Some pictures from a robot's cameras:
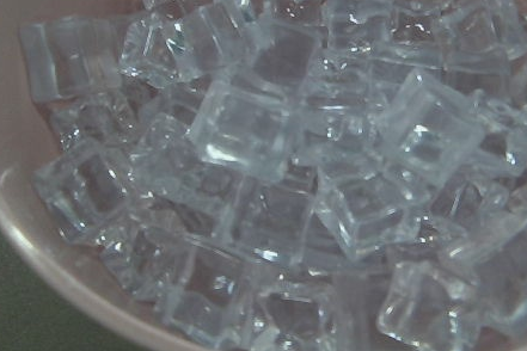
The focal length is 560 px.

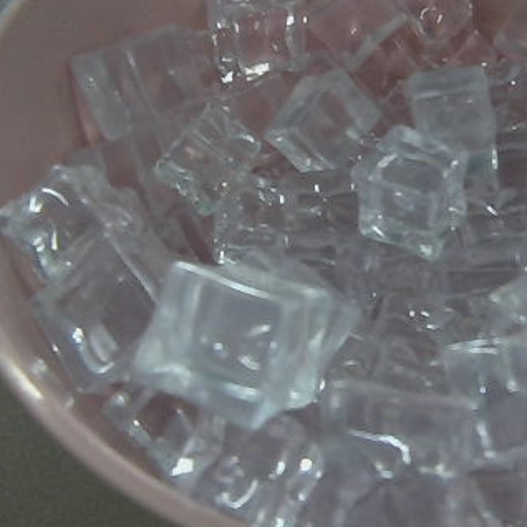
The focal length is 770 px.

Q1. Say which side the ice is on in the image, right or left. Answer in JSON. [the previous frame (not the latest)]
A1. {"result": "left"}

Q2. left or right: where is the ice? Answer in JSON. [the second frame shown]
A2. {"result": "right"}

